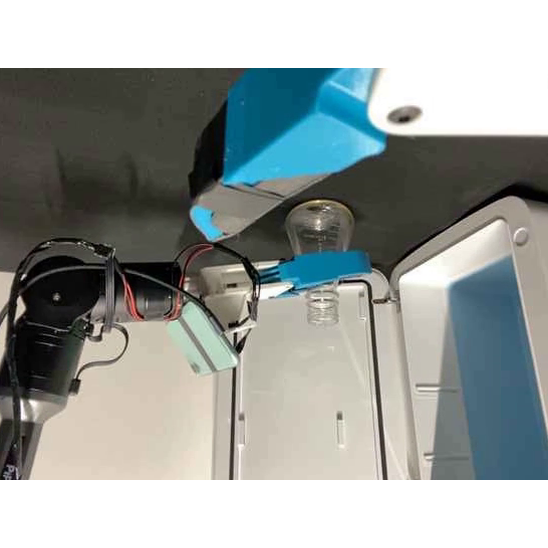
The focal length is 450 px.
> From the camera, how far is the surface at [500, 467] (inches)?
23.2 inches
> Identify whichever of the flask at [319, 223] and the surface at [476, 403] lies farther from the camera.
The surface at [476, 403]
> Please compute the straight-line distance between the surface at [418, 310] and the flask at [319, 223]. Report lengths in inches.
10.0 inches
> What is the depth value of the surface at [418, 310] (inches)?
25.6 inches
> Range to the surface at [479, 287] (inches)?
25.4 inches
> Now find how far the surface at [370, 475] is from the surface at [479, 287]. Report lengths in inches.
11.8 inches
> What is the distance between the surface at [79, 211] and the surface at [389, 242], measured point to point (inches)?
15.3 inches
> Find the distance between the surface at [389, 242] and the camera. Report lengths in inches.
23.7 inches
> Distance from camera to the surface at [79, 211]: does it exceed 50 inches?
Nope
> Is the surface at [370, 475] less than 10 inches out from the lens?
Nope
